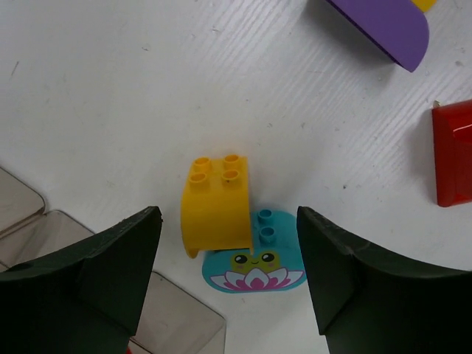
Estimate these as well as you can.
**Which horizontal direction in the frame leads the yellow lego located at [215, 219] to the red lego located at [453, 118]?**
Right

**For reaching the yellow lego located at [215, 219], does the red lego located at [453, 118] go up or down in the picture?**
Down

